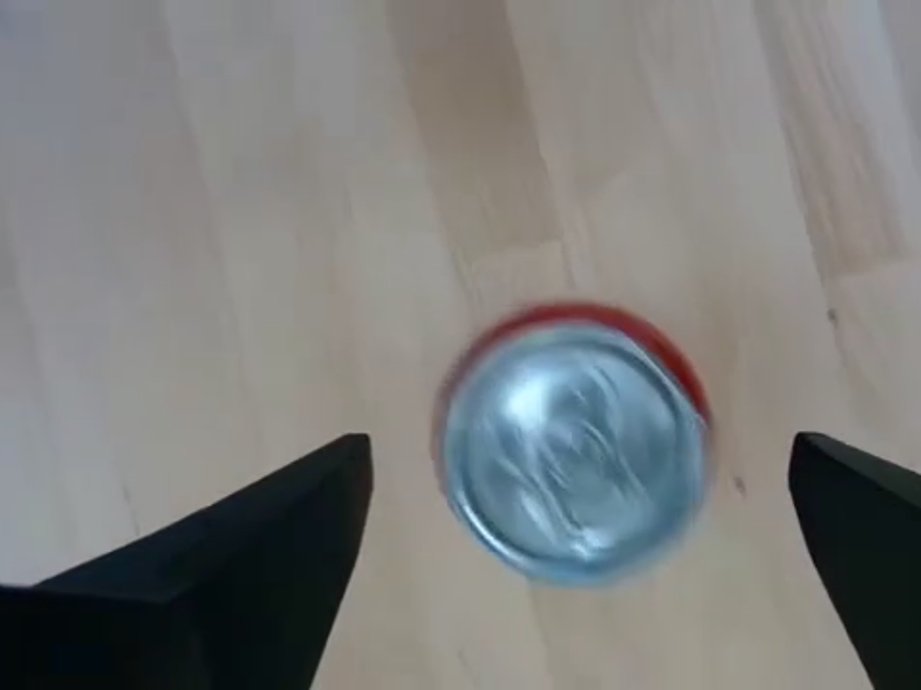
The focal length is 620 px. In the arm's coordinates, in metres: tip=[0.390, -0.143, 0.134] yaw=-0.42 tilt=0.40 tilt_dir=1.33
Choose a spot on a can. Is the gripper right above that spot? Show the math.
Can: pixel (574, 409)
Where the gripper would land: (567, 415)
Error right in the picture ≈ 0.002 m
Error up in the picture ≈ 0.002 m
Picture right, in the arm's axes = (cos(yaw), sin(yaw)) = (cos(-0.42), sin(-0.42)) = (0.913, -0.408)
Picture up, in the arm's axes = (-sin(yaw), cos(yaw)) = (0.408, 0.913)
Move = error right × picture right + error up × picture up = 0.002 × (0.913, -0.408) + 0.002 × (0.408, 0.913) = (0.003, 0.001) m
Target = tip + move = (0.390, -0.143) + (0.003, 0.001) = (0.393, -0.142) m
Length of the move = √(0.003² + 0.001²) = 0.003 m
Lined up (within 0.02 m)? 0.003 < 0.02, so yes
